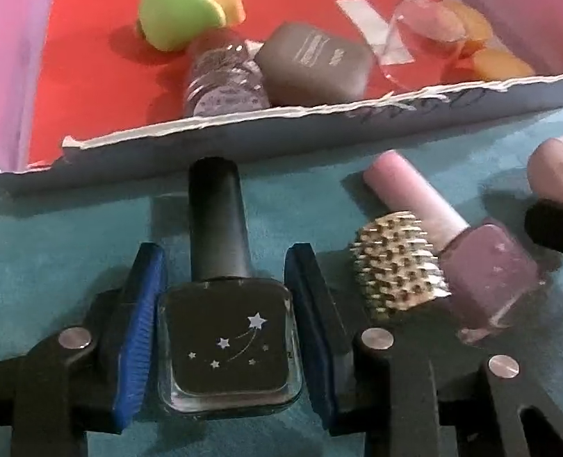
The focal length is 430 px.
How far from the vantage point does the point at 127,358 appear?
76mm

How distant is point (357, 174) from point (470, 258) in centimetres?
5.7

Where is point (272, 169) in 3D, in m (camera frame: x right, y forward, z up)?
(-0.003, 0.160, 0.022)

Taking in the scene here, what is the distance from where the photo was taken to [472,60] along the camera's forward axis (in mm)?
195

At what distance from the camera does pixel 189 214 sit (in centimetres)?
13.1

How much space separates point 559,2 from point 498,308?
0.683 feet

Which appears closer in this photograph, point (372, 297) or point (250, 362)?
point (250, 362)

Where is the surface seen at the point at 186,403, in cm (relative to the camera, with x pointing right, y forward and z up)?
(-2.1, 9.4, -4.2)

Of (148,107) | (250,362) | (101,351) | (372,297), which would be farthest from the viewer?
(148,107)

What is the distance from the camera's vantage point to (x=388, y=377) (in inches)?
2.87

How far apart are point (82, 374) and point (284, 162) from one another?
11.2cm

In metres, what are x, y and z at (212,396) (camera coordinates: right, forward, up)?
(-0.015, 0.094, -0.040)

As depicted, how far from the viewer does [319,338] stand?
0.285ft

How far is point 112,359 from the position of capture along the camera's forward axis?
0.07m

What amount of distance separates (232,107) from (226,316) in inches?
2.80

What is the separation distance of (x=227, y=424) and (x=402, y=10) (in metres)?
0.18

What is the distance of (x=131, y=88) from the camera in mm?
169

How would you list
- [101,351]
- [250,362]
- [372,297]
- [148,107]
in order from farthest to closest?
[148,107] > [372,297] > [250,362] > [101,351]

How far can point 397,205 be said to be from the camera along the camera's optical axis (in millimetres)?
150

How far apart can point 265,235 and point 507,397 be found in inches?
3.85

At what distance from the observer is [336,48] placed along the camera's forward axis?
0.571 ft

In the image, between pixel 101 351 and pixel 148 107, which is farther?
pixel 148 107

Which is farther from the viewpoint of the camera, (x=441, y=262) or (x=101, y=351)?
(x=441, y=262)
